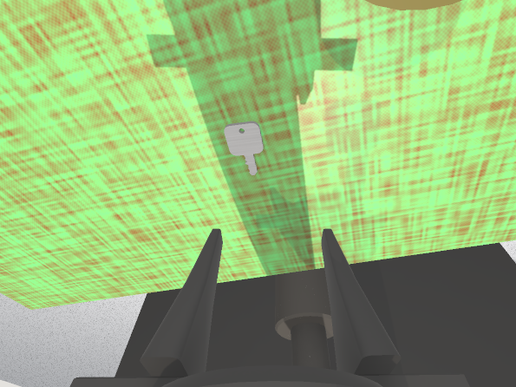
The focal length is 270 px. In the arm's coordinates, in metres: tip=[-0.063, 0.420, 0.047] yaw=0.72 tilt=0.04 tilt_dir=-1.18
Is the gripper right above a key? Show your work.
Key: pixel (244, 141)
Where the gripper would land: (273, 137)
Gap right in the image ≈ -0.021 m
Gap up in the image ≈ -0.001 m
Image right, in the arm's axes = (cos(yaw), sin(yaw)) = (cos(0.72), sin(0.72)) = (0.752, 0.659)
Image up, in the arm's axes = (-sin(yaw), cos(yaw)) = (-0.659, 0.752)
Move = gap right * image right + gap up * image up = -0.021 * (0.752, 0.659) + (-0.001) * (-0.659, 0.752) = (-0.015, -0.015) m
New position = tip + move = (-0.063, 0.420) + (-0.015, -0.015) = (-0.078, 0.405) m
Length of the move = sqrt((-0.015)^2 + (-0.015)^2) = 0.021 m
Lined up (within 0.02 m)? 0.021 >= 0.02, so no
